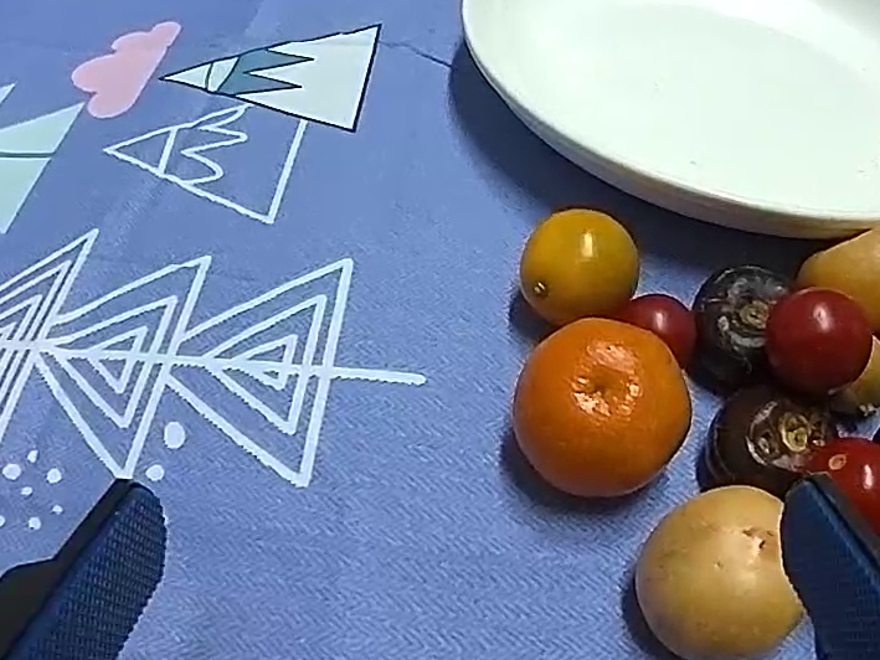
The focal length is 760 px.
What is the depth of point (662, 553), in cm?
17.0
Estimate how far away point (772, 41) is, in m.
0.374
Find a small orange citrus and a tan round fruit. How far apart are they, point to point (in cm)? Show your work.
Small orange citrus: pixel (600, 400), depth ≈ 18.7 cm
Tan round fruit: pixel (718, 596), depth ≈ 15.8 cm
Offset across the image ≈ 4.9 cm
Depth offset = 18.7 − 15.8 = 2.9 cm
Straight-line distance = √(offset across the image² + depth offset²) = √(4.9² + 2.9²) = 5.7 cm
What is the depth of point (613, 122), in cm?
31.8
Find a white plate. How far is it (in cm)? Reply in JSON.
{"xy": [737, 81], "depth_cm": 34.8}
